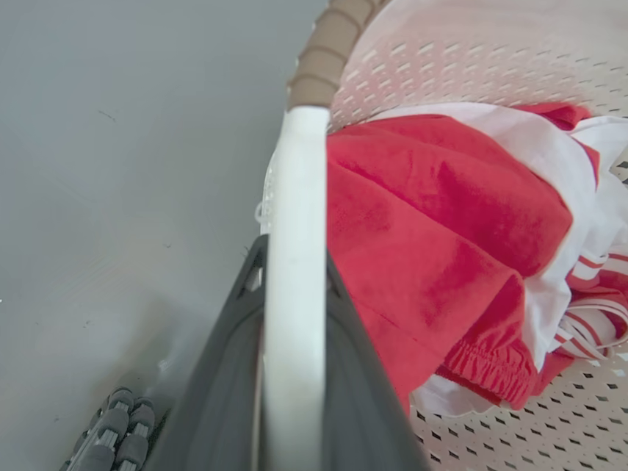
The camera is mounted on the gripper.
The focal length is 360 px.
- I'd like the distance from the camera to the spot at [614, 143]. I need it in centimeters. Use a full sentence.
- From the viewpoint of this photo, the spot at [614, 143] is 23.0 cm away.
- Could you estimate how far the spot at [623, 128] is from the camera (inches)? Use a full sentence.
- The depth of the spot at [623, 128] is 8.9 in.
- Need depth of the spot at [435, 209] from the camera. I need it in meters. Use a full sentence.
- Looking through the camera, the spot at [435, 209] is about 0.178 m away.
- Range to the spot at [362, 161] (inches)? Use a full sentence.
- The depth of the spot at [362, 161] is 6.3 in.
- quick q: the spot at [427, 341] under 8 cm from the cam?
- Nope
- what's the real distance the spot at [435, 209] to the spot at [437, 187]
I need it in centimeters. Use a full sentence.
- The estimated distance from the spot at [437, 187] to the spot at [435, 209] is 1.1 cm.
